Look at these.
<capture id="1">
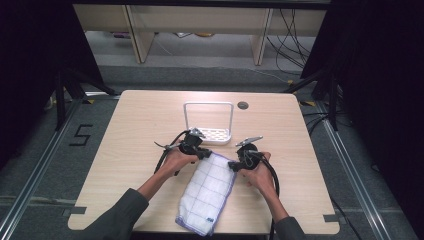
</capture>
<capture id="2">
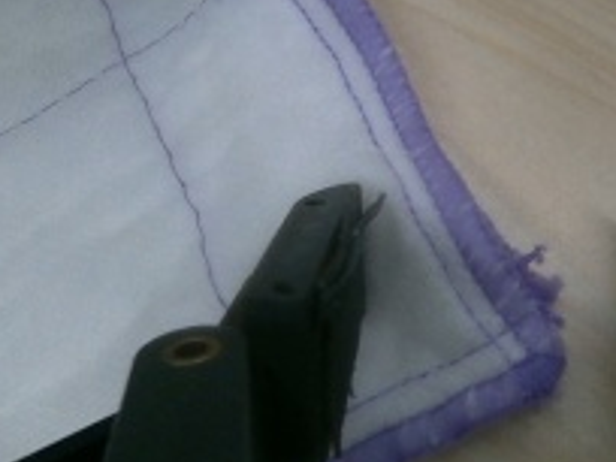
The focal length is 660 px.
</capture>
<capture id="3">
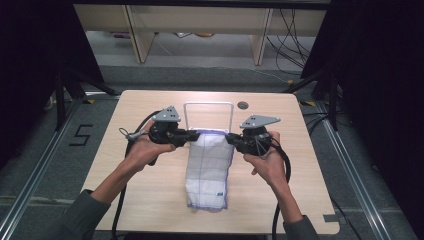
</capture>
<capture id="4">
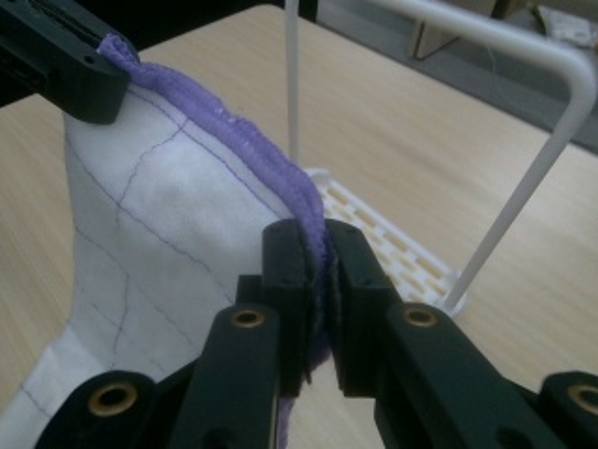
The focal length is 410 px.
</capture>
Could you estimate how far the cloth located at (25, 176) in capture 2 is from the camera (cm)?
13.8
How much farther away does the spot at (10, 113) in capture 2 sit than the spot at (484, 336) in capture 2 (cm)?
3.4
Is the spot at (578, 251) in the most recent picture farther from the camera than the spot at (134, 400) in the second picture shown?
Yes
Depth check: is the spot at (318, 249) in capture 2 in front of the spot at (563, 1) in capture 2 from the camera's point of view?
Yes
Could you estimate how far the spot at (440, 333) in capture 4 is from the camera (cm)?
6.5
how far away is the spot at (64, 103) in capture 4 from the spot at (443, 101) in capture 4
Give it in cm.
42.4
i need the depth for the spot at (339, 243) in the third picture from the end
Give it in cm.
8.1
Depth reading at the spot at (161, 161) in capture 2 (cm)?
11.6
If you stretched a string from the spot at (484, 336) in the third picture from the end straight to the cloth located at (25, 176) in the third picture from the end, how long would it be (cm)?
9.3
